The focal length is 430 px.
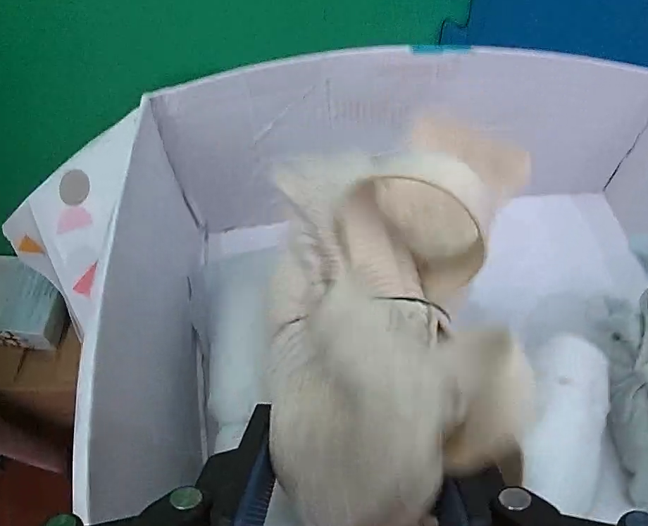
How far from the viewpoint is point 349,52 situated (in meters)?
0.191

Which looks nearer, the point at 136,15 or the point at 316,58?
the point at 316,58

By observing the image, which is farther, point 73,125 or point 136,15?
point 73,125

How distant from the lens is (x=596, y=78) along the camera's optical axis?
7.77 inches

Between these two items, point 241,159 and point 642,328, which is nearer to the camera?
point 642,328

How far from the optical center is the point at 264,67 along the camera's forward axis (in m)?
0.190

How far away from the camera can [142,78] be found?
0.371 meters

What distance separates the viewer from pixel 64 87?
1.187 ft

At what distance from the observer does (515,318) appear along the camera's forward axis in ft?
0.769

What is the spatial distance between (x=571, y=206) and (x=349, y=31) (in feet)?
0.785

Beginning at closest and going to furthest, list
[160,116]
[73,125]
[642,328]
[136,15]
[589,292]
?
[642,328], [160,116], [589,292], [136,15], [73,125]

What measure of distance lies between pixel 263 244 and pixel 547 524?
0.232 metres

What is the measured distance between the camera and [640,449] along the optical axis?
0.499 feet

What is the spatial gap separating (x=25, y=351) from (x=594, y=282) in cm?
67.2

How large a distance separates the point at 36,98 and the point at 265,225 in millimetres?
320

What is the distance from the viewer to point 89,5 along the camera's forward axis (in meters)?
0.299

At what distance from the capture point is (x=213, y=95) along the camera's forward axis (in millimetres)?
197

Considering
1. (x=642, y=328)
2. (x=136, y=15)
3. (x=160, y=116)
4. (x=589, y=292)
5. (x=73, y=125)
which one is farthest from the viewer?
(x=73, y=125)

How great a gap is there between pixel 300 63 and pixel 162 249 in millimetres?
110

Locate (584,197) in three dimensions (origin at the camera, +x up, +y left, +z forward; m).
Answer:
(0.052, -0.191, 0.277)

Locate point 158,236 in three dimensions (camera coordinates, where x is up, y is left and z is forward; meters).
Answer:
(0.013, 0.078, 0.196)

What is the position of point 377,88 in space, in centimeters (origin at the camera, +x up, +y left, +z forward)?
(8.8, -2.6, 20.5)

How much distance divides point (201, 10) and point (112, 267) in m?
0.288
